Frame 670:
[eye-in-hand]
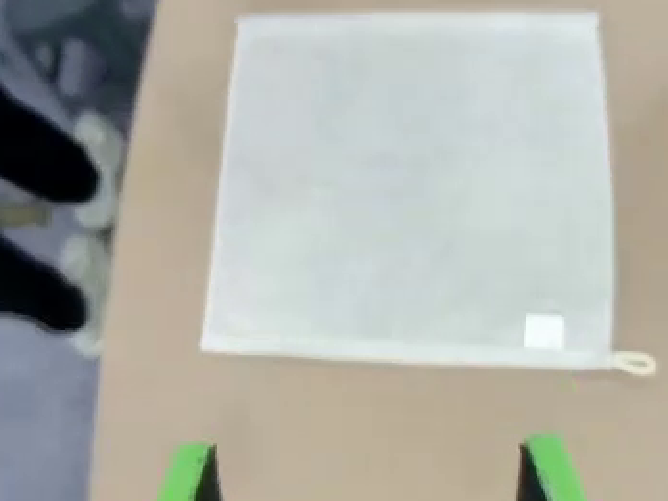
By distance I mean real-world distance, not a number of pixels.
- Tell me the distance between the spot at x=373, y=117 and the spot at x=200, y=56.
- 20.0 centimetres
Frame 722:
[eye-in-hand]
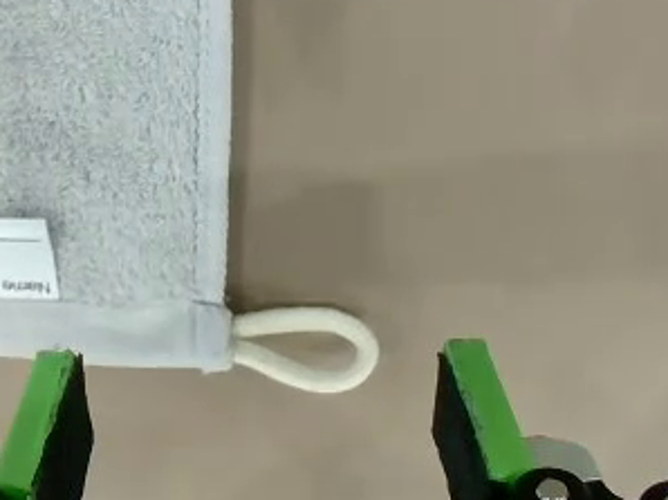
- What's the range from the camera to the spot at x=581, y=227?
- 20.2 centimetres
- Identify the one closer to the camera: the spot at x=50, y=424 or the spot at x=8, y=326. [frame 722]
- The spot at x=50, y=424
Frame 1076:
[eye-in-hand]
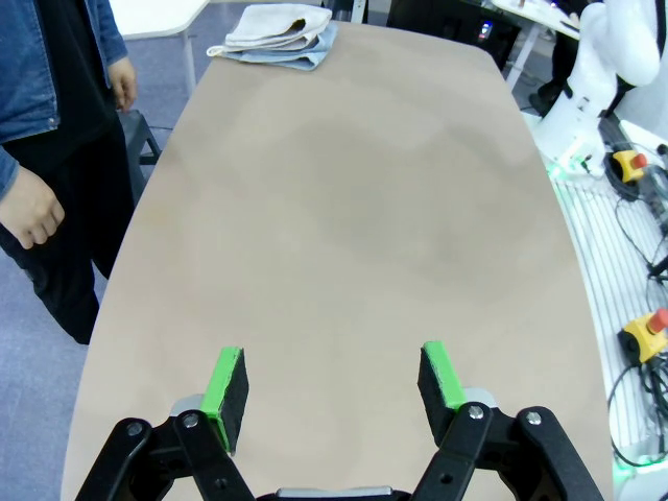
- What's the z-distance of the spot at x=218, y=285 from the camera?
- 38.9 centimetres
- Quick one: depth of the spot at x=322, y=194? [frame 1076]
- 46.8 centimetres
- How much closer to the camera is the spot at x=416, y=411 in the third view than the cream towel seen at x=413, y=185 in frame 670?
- 26.9 centimetres
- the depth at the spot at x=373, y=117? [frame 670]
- 63.4 centimetres
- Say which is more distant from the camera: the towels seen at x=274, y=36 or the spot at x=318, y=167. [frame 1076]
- The towels seen at x=274, y=36
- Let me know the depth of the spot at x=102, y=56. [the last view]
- 49.3 centimetres
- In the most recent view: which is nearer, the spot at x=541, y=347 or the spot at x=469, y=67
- The spot at x=541, y=347
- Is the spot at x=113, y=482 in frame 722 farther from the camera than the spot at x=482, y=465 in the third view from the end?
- No
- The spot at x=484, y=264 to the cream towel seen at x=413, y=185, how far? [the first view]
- 9.4 centimetres
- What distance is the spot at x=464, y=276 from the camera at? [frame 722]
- 20.4 centimetres
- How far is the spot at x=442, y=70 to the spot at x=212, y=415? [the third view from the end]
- 37.9 centimetres
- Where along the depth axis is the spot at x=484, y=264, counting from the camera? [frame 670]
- 58.0 centimetres
